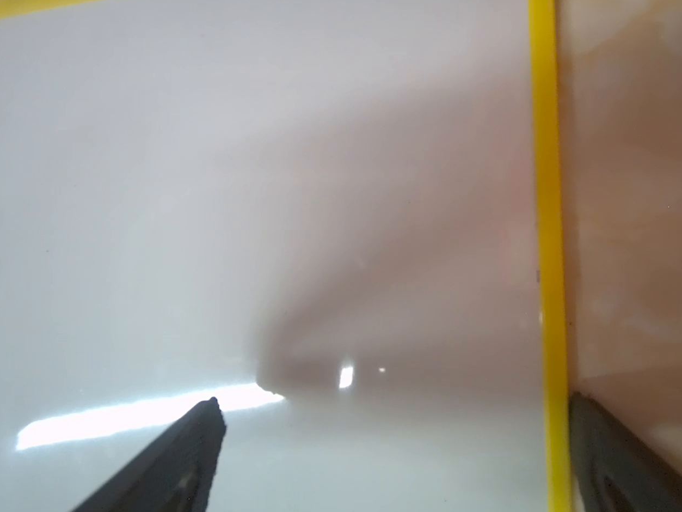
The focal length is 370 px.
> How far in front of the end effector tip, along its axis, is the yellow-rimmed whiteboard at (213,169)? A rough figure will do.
3 centimetres.
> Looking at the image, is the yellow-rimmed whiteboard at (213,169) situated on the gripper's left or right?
Left.
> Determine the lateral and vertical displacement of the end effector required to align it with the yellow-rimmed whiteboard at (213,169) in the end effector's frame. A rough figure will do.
Left: 5 centimetres; up: 5 centimetres.
